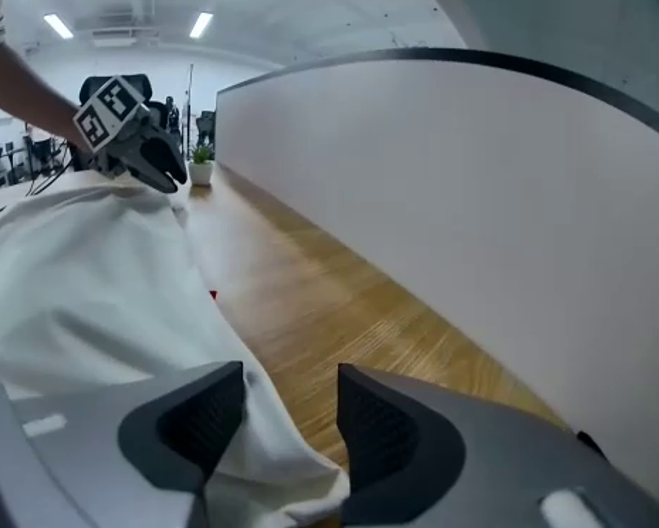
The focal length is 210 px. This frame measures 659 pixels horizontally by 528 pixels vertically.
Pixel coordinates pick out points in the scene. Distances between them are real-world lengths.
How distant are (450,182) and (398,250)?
9.0 centimetres

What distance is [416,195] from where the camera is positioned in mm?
212

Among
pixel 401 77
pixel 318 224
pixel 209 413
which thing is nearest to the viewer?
pixel 209 413

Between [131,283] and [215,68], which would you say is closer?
[131,283]

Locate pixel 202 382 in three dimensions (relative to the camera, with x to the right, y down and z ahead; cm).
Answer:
(-4.6, 4.6, 6.6)

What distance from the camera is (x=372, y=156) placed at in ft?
0.78

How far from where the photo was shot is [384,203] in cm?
24.3

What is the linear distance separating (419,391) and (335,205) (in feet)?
0.86

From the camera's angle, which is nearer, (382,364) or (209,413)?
(209,413)

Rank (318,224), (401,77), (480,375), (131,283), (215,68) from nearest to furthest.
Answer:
(131,283) < (480,375) < (401,77) < (318,224) < (215,68)

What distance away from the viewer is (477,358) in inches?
6.93

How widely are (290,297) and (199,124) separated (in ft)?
16.37

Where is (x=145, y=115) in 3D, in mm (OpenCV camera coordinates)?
(-258, -220, 202)

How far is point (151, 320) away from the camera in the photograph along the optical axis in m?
0.12

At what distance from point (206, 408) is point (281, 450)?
0.06 metres

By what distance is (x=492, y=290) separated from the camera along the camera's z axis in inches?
6.96

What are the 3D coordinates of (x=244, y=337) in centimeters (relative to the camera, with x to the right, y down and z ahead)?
(-5.8, 5.2, 13.7)

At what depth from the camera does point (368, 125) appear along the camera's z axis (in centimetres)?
23.0

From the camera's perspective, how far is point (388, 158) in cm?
22.4

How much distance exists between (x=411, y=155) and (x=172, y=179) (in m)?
0.34

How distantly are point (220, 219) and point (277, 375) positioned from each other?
0.787 feet

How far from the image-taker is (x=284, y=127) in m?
0.34

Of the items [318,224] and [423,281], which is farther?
[318,224]
